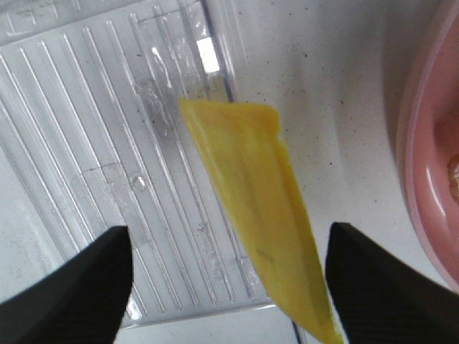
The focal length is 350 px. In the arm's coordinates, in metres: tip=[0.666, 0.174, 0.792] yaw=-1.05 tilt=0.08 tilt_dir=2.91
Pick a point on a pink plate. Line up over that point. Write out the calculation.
Pink plate: at (429, 115)
Where the gripper would land: (229, 220)
Gap right in the picture ≈ 0.081 m
Gap up in the picture ≈ 0.035 m
Picture right, in the arm's axes = (cos(yaw), sin(yaw)) = (cos(-1.05), sin(-1.05)) = (0.498, -0.867)
Picture up, in the arm's axes = (-sin(yaw), cos(yaw)) = (0.867, 0.498)
Move = gap right × picture right + gap up × picture up = 0.081 × (0.498, -0.867) + 0.035 × (0.867, 0.498) = (0.071, -0.053) m
Target = tip + move = (0.666, 0.174) + (0.071, -0.053) = (0.737, 0.121) m
Distance to move = √(0.071² + (-0.053)²) = 0.089 m
Lined up already (within 0.02 m)? 0.089 ≥ 0.02, so no
